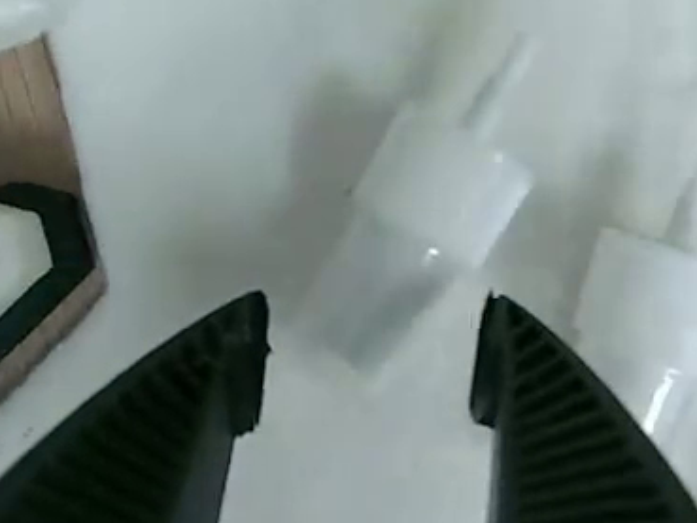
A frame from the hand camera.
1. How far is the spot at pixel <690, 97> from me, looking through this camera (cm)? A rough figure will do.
16 cm
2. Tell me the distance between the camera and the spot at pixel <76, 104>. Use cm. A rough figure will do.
16 cm
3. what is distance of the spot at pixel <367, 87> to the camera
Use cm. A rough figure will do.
16 cm
